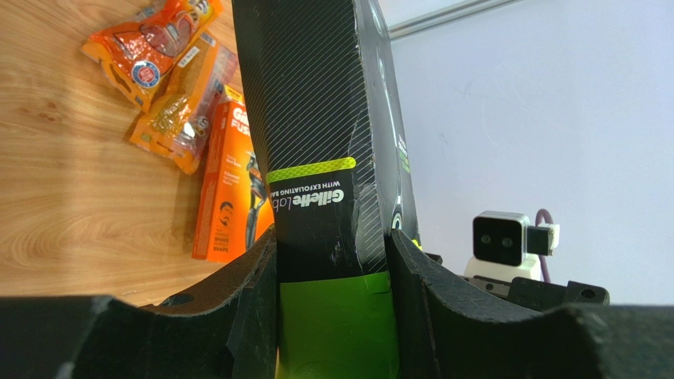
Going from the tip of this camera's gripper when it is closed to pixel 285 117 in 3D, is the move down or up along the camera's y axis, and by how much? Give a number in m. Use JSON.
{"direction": "up", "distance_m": 0.046}

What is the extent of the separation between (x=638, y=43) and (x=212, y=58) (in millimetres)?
812

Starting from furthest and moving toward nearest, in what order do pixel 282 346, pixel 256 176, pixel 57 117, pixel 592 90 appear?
1. pixel 592 90
2. pixel 256 176
3. pixel 57 117
4. pixel 282 346

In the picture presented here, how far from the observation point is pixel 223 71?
0.407m

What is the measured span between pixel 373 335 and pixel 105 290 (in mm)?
289

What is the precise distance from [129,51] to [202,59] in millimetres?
87

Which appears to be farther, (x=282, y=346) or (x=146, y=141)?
(x=146, y=141)

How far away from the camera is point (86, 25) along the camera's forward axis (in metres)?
0.301

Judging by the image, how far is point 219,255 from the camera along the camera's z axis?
1.151 feet

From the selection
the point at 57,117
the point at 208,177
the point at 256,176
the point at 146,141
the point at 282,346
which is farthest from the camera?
the point at 256,176

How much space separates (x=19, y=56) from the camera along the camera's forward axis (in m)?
0.260

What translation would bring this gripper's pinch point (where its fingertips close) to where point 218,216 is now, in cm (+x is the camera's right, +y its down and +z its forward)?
(-12.7, 0.5, 20.3)

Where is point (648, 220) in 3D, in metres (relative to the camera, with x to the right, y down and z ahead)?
(0.592, 0.053, 0.652)

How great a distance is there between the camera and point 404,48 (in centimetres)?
92.7

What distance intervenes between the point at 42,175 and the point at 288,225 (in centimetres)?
26.2

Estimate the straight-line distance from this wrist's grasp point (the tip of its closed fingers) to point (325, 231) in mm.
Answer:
33

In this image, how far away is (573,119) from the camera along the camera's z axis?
0.725 metres

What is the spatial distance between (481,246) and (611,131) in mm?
606

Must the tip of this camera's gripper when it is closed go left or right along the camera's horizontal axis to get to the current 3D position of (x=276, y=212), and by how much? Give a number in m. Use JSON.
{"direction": "left", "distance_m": 0.023}

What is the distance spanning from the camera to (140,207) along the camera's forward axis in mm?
330

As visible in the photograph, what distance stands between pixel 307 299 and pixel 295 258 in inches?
0.56

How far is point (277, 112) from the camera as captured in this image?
0.124 meters

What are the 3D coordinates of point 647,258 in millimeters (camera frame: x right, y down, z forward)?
(589, 126, 650)

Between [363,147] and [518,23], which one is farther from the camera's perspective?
[518,23]

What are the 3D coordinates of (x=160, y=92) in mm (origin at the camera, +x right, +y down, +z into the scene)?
(-188, -104, 352)

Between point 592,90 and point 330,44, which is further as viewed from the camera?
point 592,90

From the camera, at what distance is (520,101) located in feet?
2.554
